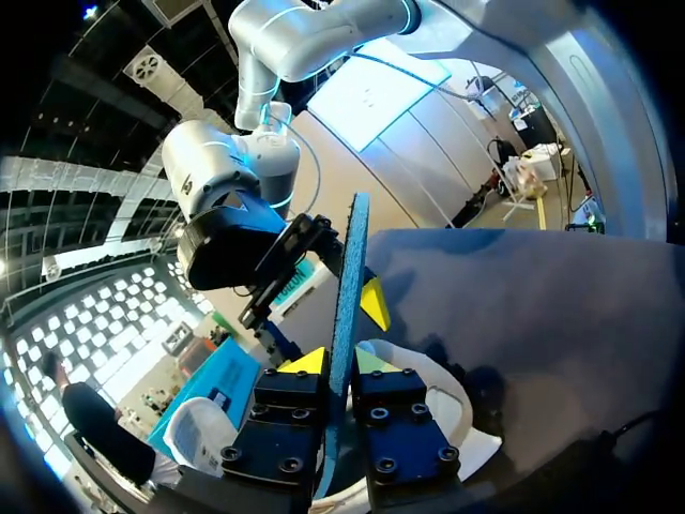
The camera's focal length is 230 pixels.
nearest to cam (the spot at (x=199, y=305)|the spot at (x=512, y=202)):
the spot at (x=512, y=202)
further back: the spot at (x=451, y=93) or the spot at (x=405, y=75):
the spot at (x=405, y=75)
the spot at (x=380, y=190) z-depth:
2.0 metres
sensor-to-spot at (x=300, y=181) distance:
2.0 metres
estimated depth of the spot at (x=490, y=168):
2.0 metres
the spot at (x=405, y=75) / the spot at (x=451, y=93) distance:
1.4 metres
